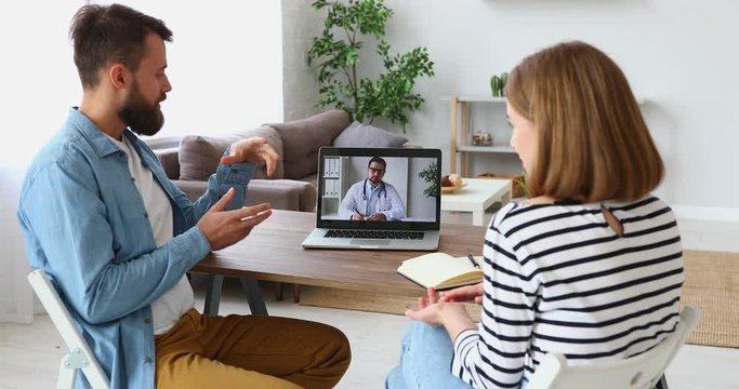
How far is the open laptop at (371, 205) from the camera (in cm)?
237.9
